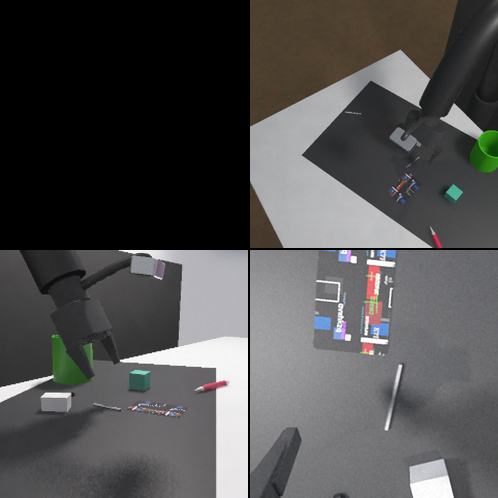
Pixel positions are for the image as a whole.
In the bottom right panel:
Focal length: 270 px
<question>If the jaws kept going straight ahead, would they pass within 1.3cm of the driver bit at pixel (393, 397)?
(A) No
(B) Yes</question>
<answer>A</answer>
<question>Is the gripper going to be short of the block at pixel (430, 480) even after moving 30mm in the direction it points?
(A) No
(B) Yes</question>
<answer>A</answer>
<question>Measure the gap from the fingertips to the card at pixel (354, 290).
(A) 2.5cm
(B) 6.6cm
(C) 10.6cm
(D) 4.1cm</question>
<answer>C</answer>
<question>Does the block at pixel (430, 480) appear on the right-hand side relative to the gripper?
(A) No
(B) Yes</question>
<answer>B</answer>
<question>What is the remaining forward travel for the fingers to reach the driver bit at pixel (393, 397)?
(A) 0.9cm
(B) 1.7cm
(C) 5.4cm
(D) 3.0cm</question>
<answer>C</answer>
